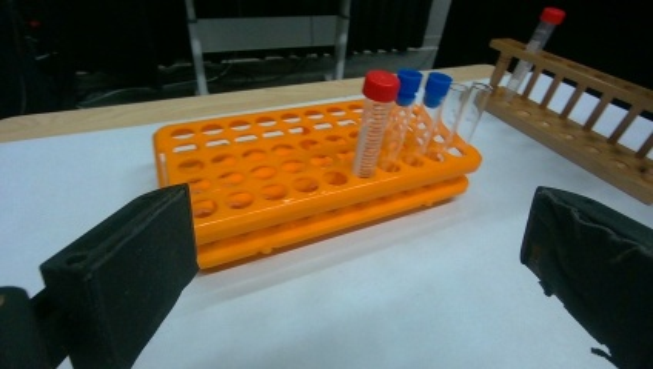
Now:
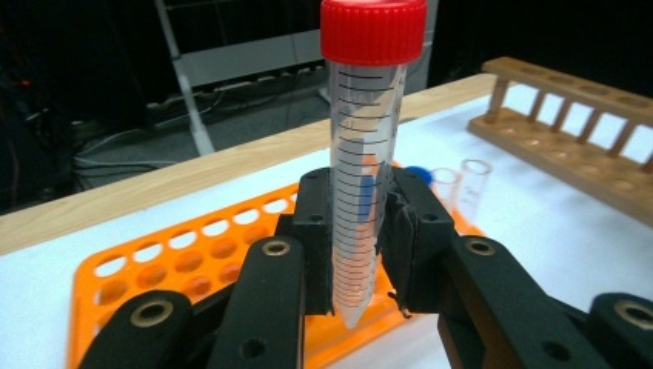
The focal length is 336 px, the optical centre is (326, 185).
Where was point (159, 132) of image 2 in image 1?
[163, 94]
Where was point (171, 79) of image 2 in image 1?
[182, 44]
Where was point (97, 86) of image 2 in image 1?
[110, 38]
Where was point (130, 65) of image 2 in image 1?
[146, 21]
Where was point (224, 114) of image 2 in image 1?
[229, 85]
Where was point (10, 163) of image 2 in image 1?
[17, 97]
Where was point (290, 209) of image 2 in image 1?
[326, 118]
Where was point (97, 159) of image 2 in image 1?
hidden
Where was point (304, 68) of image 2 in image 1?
[312, 53]
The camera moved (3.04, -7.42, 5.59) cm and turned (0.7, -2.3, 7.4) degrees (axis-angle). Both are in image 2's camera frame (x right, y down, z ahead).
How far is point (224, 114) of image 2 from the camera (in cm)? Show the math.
In image 1: (229, 85)
Lens distortion: small
Corrected for the turn = (229, 85) rotated by (-0.7, 2.3, -7.4) degrees = (232, 103)
Shift in y = 103 − 114 = -11 px
Pixels from centre = 103 − 185 = -82 px
Depth = (focal length × move down − pixels from centre × move ahead) ÷ shift = (336 × (-7.42) − (-82) × 5.59) ÷ (-11) = (-2493.12 − (-458.38)) ÷ (-11) = -2034.74 ÷ (-11) = 185.0 cm
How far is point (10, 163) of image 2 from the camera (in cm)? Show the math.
In image 1: (17, 97)
Lens distortion: small
Corrected for the turn = (17, 97) rotated by (-0.7, 2.3, -7.4) degrees = (34, 142)
Shift in x = 34 − 10 = 24 px
Pixels from centre = 34 − 326 = -292 px
Depth = (focal length × move right − pixels from centre × move ahead) ÷ shift = (336 × 3.04 − (-292) × 5.59) ÷ 24 = (1021.44 − (-1632.28)) ÷ 24 = 2653.72 ÷ 24 = 110.6 cm
